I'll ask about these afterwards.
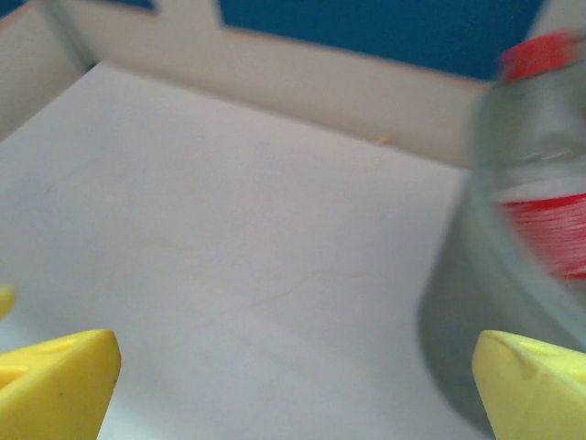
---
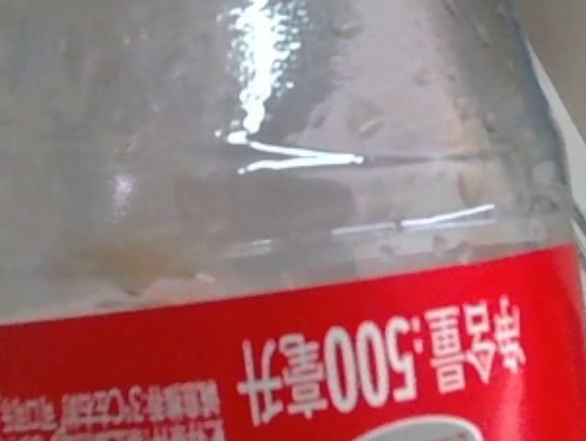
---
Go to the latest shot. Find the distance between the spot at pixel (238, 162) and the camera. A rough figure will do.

The depth of the spot at pixel (238, 162) is 5 cm.

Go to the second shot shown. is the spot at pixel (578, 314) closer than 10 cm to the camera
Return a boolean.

true

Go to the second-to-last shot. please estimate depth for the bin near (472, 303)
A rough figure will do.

The camera depth at the bin near (472, 303) is 23 cm.

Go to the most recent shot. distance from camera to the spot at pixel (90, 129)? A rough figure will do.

Relative to the camera, the spot at pixel (90, 129) sits at a depth of 6 cm.

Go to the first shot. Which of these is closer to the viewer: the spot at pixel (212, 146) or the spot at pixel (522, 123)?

When the spot at pixel (212, 146) and the spot at pixel (522, 123) are compared by distance to the camera, the closer is the spot at pixel (522, 123).

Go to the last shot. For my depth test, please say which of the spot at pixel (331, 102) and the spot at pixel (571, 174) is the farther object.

Seen from the camera, of the spot at pixel (331, 102) and the spot at pixel (571, 174) the further one is the spot at pixel (571, 174).

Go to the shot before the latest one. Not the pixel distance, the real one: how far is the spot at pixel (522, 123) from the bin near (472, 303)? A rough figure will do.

The Euclidean distance from the spot at pixel (522, 123) to the bin near (472, 303) measures 11 cm.

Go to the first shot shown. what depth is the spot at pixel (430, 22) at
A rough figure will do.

Relative to the camera, the spot at pixel (430, 22) sits at a depth of 41 cm.

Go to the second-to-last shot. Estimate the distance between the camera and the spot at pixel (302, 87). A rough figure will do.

The camera sees the spot at pixel (302, 87) at a depth of 57 cm.

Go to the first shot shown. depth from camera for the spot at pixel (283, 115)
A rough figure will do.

The camera sees the spot at pixel (283, 115) at a depth of 63 cm.

